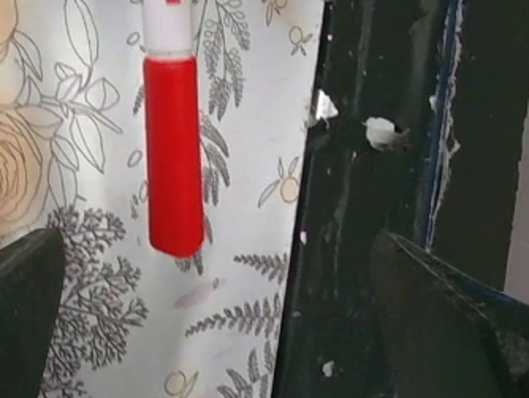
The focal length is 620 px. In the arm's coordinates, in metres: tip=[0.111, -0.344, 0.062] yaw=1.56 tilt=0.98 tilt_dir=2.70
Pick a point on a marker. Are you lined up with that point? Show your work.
Marker: pixel (170, 113)
Going straight down, the gripper lands at: (144, 228)
Error right in the image ≈ -0.021 m, ignoring height (the point only appears right of the landing spot because of the viewpoint)
Error up in the image ≈ 0.030 m
Image right, in the arm's axes = (cos(yaw), sin(yaw)) = (cos(1.56), sin(1.56)) = (0.011, 1.000)
Image up, in the arm's axes = (-sin(yaw), cos(yaw)) = (-1.000, 0.011)
Move = error right × image right + error up × image up = -0.021 × (0.011, 1.000) + 0.030 × (-1.000, 0.011) = (-0.030, -0.021) m
Target = tip + move = (0.111, -0.344) + (-0.030, -0.021) = (0.081, -0.365) m
Length of the move = √((-0.030)² + (-0.021)²) = 0.037 m
Lined up (within 0.02 m)? 0.037 ≥ 0.02, so no
